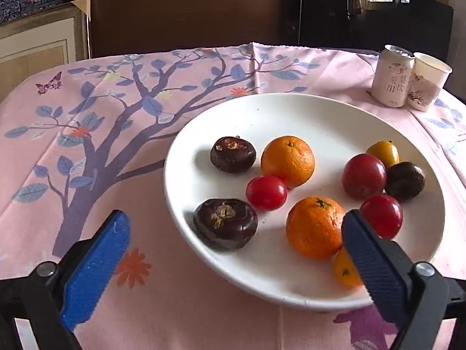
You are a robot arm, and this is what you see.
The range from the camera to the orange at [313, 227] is 6.4 inches.
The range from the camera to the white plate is 12.0 inches.
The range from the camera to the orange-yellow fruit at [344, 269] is 5.7 inches.
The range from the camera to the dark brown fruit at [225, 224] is 7.0 inches.
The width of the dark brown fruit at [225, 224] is 1.7 inches.
